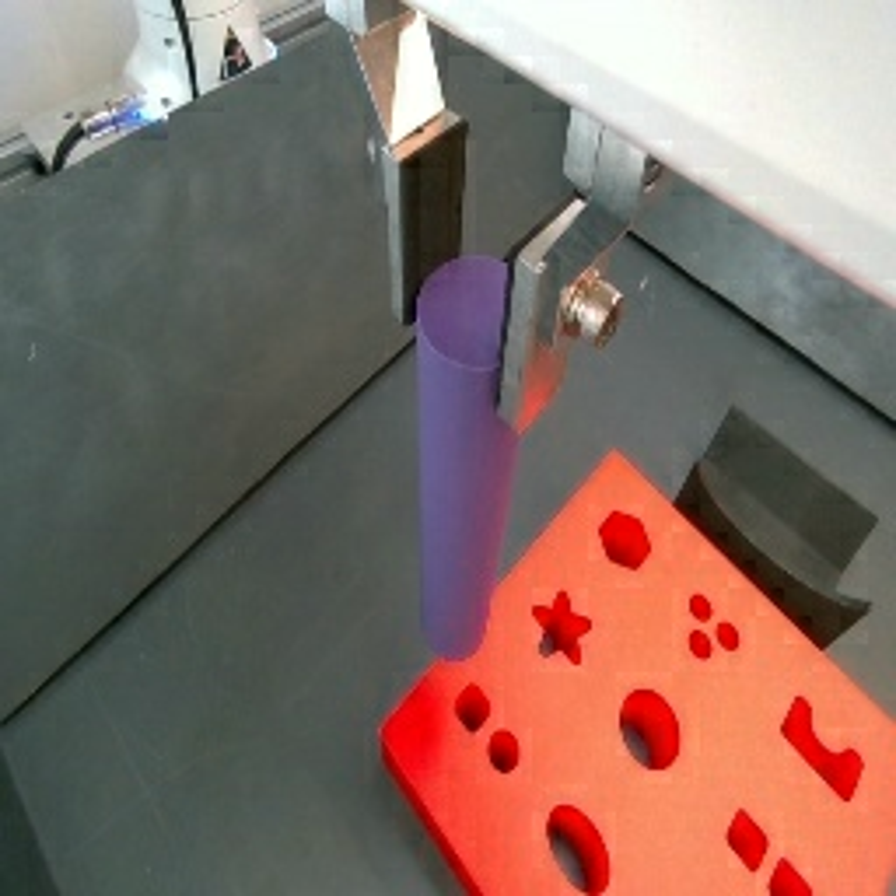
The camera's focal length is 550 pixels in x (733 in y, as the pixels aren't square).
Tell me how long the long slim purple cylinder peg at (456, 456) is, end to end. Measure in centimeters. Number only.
15.8
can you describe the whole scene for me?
a metal gripper is holding a long purple cylinder upright near a red-orange board with cutouts in various shapes. a dark curved piece sits beside the board on a grey surface, with dark grey panels behind. part of some white equipment with a cable shows in the top left corner.
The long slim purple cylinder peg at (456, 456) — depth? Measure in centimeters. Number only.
17.3
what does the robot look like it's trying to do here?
it looks like a peg insertion task, where the held piece goes into a matching hole in the board.
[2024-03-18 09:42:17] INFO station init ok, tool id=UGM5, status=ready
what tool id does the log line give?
the log line gives the tool id as UGM5.
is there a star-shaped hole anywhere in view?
yes, there's a star-shaped hole in view.
